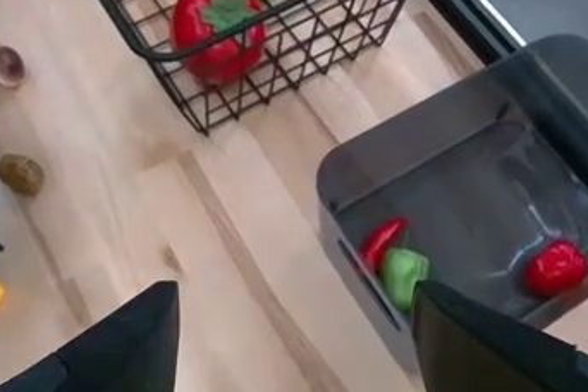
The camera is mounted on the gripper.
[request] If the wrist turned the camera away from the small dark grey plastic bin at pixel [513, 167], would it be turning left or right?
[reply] Left
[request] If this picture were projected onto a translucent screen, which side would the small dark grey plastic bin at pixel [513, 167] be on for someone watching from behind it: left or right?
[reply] Left
